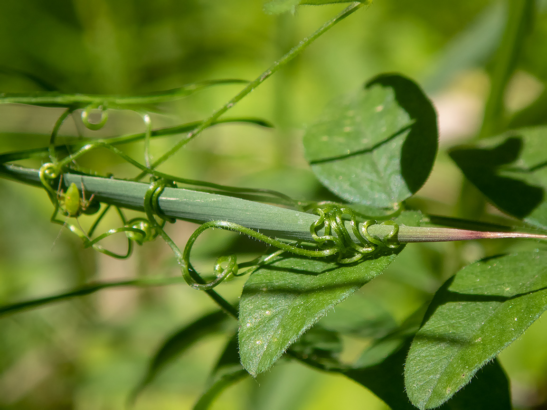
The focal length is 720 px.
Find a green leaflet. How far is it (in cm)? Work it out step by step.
Pixel: (298, 299)
Edges: (239, 340), (419, 217)
Size in the image = sqrt((419 - 239)^2 + (340 - 217)^2) = 218 px
True size ≈ 2.1 cm
Depth = focal length * true size / size in the image = 720 * 2.1 / 218 = 6.9 cm
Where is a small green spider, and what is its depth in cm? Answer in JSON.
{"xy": [74, 200], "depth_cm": 7.7}
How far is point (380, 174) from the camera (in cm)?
8.3
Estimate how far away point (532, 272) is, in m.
0.072
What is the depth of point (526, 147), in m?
0.088
